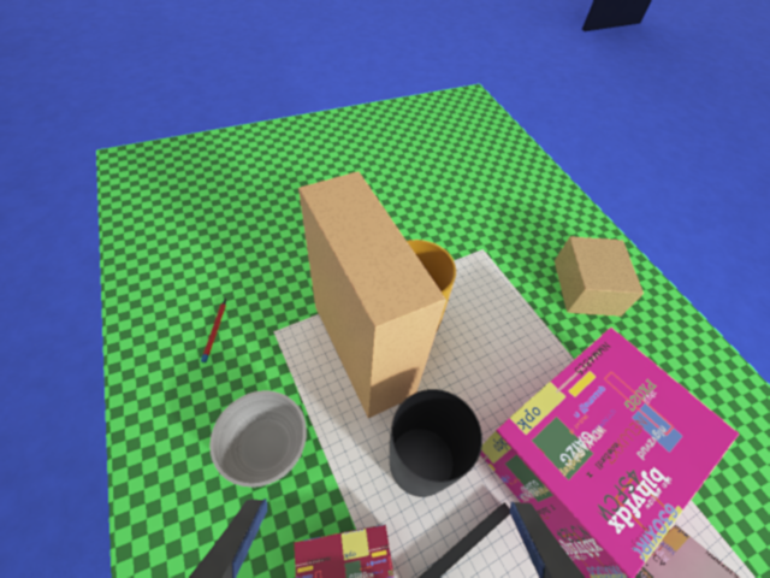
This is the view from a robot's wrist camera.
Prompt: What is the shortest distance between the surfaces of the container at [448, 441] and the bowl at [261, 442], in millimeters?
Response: Roughly 82 mm

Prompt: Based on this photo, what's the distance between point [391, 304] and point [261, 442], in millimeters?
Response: Roughly 238 mm

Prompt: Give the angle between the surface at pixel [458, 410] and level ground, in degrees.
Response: Roughly 88°

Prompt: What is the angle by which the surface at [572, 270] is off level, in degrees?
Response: Roughly 89°

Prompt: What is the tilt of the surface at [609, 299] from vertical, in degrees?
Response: Roughly 0°

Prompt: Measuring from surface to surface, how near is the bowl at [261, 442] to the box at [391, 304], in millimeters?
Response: Roughly 63 mm

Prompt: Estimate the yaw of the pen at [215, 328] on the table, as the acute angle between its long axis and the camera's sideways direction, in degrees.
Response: Roughly 86°

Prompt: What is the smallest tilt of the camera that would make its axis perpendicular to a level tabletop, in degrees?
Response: Roughly 35°

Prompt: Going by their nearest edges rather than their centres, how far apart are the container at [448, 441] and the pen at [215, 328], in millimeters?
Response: Roughly 234 mm

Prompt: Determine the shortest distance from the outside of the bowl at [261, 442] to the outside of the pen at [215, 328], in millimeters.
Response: Roughly 84 mm

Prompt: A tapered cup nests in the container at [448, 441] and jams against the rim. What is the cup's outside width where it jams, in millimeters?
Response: Roughly 75 mm

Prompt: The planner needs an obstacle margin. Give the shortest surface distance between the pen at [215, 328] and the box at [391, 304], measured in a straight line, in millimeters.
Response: Roughly 113 mm

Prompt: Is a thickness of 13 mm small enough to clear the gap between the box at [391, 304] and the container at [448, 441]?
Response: Yes

